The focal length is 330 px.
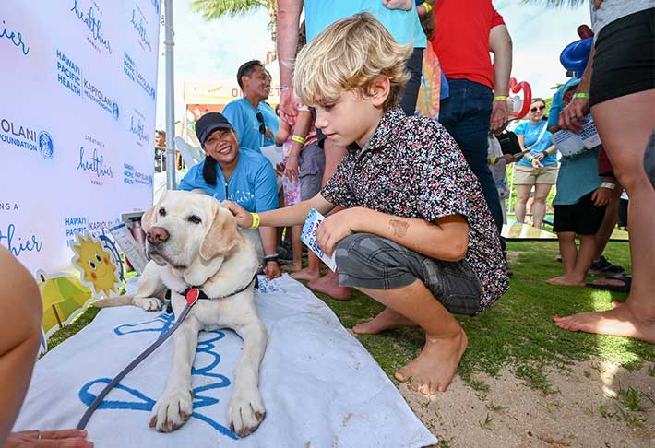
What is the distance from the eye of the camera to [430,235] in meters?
1.27

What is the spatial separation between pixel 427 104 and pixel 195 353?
188cm

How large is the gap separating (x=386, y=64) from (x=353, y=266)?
871mm

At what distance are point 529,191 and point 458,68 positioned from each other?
5364mm

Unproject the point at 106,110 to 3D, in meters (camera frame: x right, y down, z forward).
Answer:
(-1.71, -0.88, 2.53)

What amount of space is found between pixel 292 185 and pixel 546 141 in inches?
207

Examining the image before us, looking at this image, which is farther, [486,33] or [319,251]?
[486,33]

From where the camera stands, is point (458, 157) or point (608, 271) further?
point (608, 271)

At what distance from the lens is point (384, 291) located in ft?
4.31

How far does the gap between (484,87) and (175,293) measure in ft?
7.77

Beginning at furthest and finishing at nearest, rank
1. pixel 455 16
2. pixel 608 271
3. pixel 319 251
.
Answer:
pixel 608 271 > pixel 455 16 > pixel 319 251

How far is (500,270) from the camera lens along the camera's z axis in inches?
59.0

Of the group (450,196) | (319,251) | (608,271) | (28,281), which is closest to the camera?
(28,281)

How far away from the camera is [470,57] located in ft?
7.36

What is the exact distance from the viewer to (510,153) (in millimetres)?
4340

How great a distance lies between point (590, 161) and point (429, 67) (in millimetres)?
1819

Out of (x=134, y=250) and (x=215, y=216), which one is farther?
(x=134, y=250)

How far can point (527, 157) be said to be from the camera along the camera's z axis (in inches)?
247

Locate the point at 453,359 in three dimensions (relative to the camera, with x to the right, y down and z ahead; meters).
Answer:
(0.53, 0.57, 1.38)

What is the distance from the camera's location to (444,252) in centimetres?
126

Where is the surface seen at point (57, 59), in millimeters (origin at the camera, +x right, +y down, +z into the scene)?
(-1572, -959, 1906)

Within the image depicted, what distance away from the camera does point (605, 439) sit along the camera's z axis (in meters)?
1.03

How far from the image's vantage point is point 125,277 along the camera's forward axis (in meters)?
2.81
